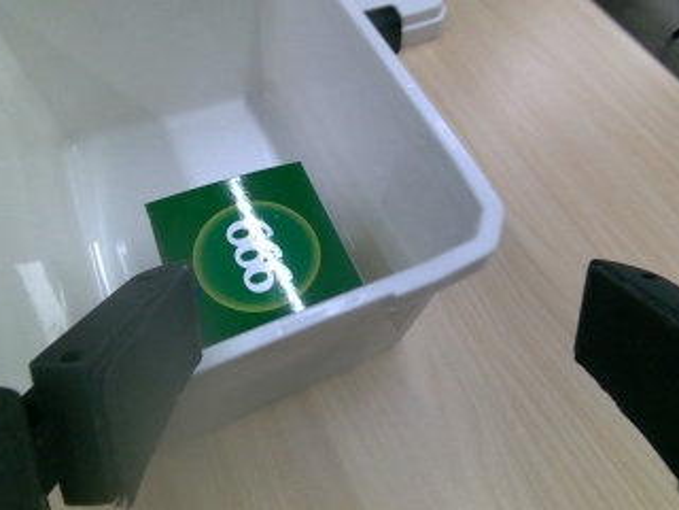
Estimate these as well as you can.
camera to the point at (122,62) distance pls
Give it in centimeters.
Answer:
It's about 28.1 centimeters away.
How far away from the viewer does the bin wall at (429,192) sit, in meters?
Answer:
0.193 meters or so.
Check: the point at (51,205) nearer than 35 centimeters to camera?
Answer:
Yes
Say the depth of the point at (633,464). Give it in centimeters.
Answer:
Maybe 24.5 centimeters.
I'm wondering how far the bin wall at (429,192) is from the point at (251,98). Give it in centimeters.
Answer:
I'd say 19.6 centimeters.
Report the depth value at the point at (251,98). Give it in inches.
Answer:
The depth is 13.2 inches.
